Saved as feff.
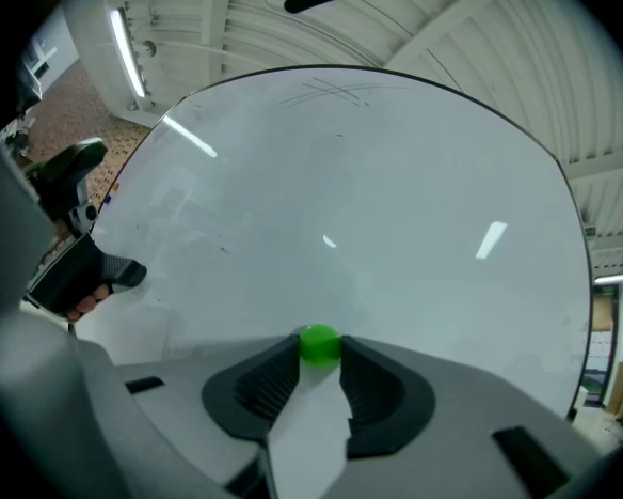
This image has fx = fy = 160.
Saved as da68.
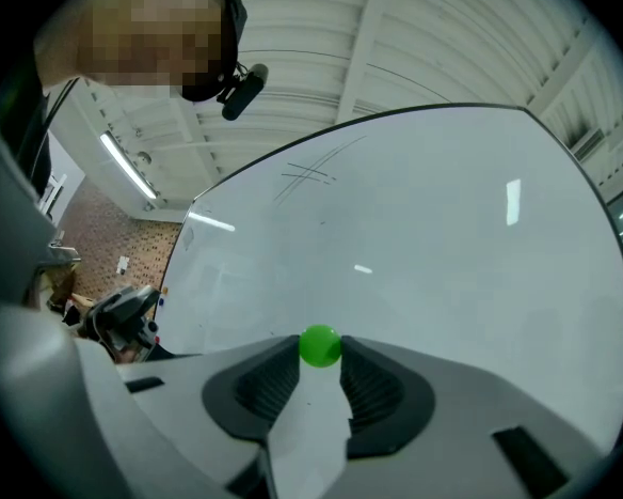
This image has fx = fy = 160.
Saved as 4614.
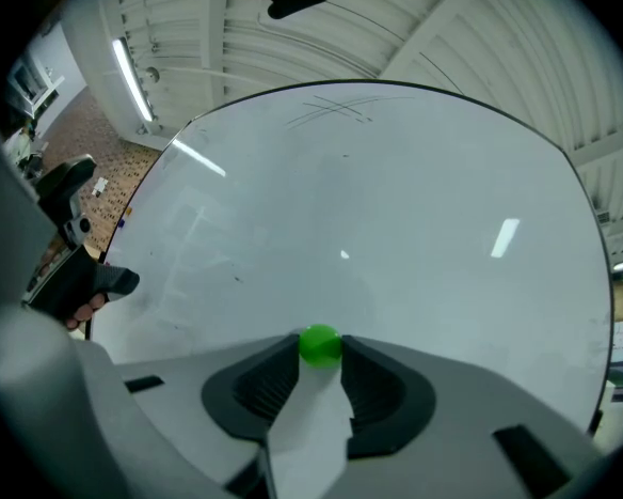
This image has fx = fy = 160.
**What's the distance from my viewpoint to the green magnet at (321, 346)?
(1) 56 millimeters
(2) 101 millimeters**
2

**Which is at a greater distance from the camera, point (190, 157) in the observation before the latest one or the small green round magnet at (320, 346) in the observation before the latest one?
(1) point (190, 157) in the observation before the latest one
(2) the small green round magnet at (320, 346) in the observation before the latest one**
1

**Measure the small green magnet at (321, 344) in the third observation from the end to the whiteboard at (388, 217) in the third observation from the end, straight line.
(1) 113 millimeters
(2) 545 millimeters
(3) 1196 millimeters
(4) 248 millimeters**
1

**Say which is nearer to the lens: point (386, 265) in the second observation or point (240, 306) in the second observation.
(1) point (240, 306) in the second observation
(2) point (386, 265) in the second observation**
2

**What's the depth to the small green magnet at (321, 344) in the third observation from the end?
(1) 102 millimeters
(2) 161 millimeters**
1

